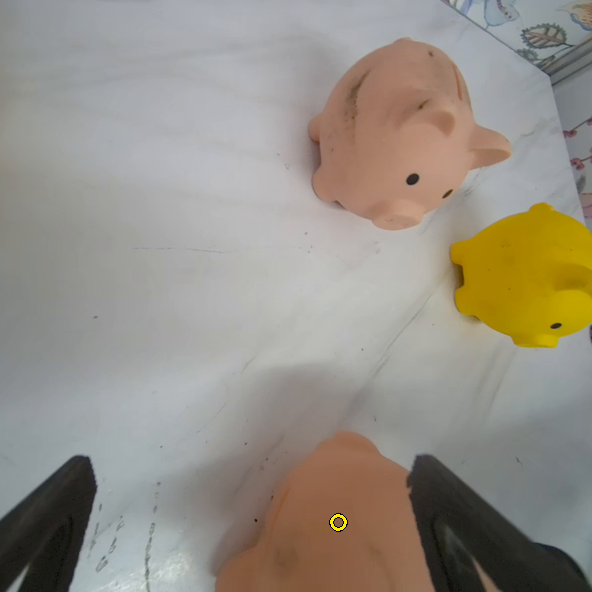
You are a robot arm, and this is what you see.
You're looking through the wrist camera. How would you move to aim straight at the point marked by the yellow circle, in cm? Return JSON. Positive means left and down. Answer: {"left_cm": -3.8, "down_cm": 6.6}
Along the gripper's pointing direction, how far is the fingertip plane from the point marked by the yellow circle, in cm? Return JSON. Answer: {"value_cm": 2.5}
